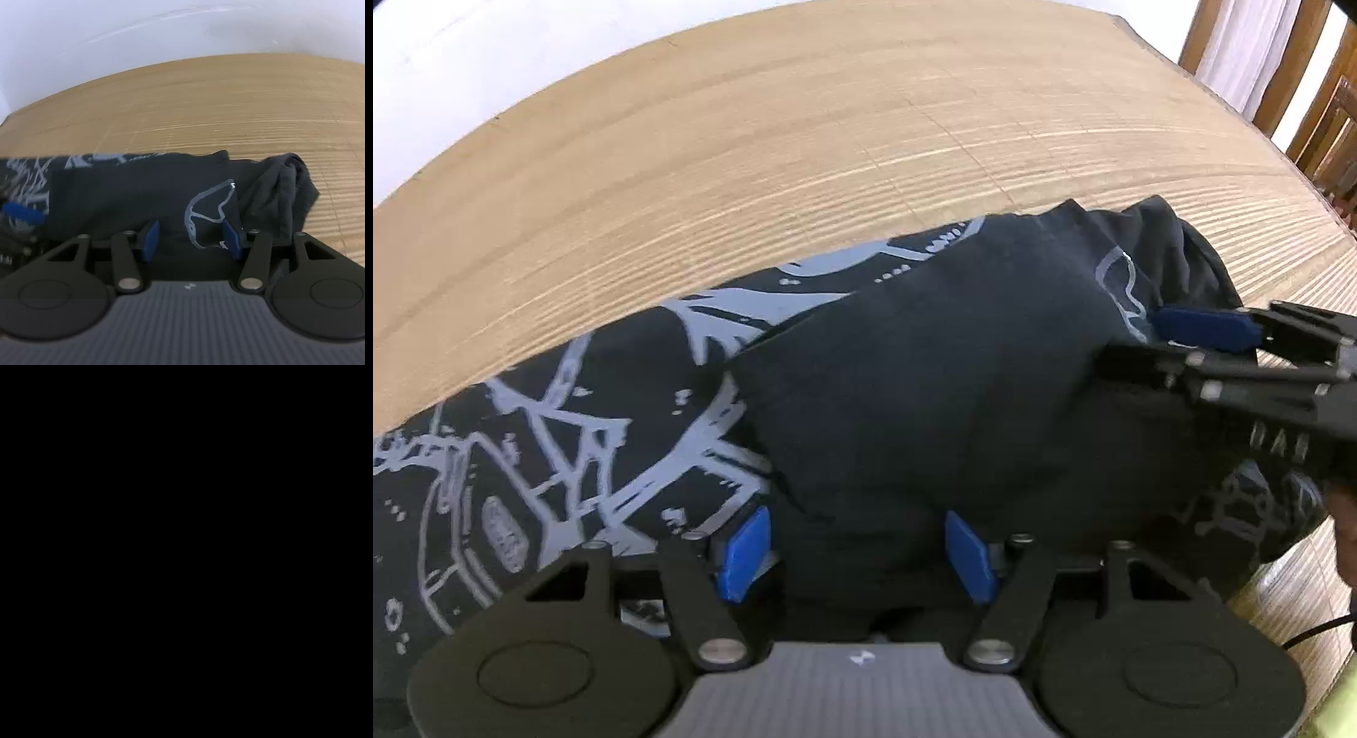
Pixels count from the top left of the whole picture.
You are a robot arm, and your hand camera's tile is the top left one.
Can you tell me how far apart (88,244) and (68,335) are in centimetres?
5.1

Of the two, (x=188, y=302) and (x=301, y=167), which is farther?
(x=301, y=167)

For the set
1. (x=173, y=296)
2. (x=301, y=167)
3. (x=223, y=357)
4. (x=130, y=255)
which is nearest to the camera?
(x=223, y=357)

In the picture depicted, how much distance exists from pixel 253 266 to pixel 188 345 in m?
0.040

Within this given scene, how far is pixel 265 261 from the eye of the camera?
7.2 centimetres

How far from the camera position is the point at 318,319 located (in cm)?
3.8

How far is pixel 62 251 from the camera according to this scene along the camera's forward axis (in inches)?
3.05

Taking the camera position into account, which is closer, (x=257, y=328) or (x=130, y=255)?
(x=257, y=328)

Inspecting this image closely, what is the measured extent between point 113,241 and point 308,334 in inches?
3.41

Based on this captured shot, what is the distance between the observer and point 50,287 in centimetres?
5.0

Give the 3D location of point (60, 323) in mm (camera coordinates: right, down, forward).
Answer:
(-33, 36, 38)

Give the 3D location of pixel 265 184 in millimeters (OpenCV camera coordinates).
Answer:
(63, 1, 152)

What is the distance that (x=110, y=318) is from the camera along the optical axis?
0.142ft

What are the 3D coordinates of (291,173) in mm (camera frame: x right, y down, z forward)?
(86, -8, 149)

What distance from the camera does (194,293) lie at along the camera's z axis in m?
0.056

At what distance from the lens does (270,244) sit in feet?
0.284

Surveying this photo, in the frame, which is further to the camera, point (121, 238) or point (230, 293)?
point (121, 238)

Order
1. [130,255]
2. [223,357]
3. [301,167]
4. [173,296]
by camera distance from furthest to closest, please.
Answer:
[301,167], [130,255], [173,296], [223,357]

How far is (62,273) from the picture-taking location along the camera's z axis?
58mm

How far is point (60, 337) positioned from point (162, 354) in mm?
26

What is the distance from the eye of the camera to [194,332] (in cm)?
4.1
